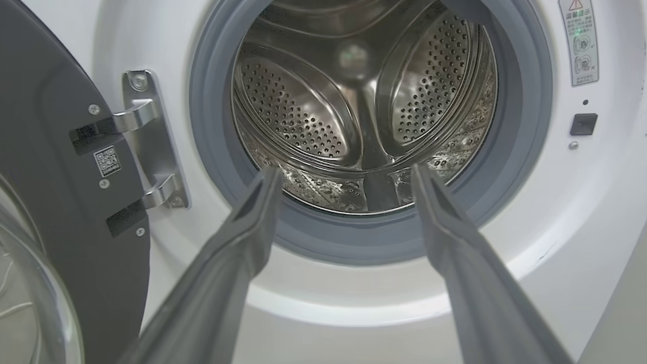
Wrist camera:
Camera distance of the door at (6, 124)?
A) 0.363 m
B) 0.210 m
B
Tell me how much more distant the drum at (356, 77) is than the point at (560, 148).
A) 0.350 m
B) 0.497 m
A
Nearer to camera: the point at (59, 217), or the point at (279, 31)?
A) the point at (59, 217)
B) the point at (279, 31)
A
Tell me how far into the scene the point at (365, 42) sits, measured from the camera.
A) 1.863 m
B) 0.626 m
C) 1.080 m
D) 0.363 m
B
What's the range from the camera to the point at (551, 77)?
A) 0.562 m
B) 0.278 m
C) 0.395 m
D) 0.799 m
B
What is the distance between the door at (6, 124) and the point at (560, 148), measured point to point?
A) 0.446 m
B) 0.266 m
A
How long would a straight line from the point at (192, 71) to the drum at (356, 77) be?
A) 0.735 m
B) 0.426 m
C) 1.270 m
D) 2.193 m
B
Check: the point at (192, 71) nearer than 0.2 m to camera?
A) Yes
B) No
B
